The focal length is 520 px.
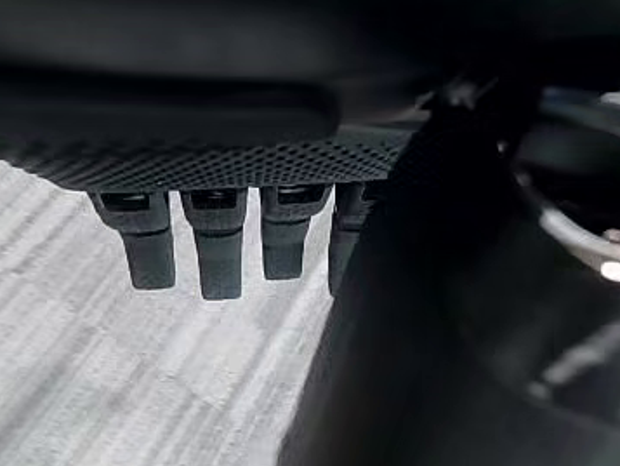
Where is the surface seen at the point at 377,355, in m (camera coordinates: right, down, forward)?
(0.008, 0.015, 0.064)

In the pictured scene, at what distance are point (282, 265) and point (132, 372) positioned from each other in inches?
18.01

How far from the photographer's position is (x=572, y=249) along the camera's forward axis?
0.175 feet

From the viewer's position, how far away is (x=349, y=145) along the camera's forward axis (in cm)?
7.7

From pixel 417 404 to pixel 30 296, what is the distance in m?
0.551

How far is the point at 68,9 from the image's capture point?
0.163 ft

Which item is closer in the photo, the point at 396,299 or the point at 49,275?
the point at 396,299

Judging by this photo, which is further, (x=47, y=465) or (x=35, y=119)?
(x=47, y=465)

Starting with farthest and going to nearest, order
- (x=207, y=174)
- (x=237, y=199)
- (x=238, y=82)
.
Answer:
1. (x=237, y=199)
2. (x=207, y=174)
3. (x=238, y=82)

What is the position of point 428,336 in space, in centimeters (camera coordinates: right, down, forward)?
(1.3, 1.1, 5.9)

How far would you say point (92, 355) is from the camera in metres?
0.533

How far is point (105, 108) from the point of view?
61 millimetres

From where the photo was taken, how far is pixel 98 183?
91 millimetres

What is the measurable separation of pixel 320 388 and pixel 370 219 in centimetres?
2.4

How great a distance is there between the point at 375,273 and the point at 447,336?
12mm

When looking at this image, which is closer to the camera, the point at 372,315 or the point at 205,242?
the point at 372,315

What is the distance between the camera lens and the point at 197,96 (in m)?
0.061

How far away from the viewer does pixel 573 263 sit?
0.174 feet

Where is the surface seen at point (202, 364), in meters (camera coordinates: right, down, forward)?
(-0.123, 0.148, 0.582)

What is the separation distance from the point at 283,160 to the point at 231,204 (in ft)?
0.154

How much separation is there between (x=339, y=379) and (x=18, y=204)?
0.560 metres

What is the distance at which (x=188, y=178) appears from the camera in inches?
3.57

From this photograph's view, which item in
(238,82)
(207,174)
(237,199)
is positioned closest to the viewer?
(238,82)
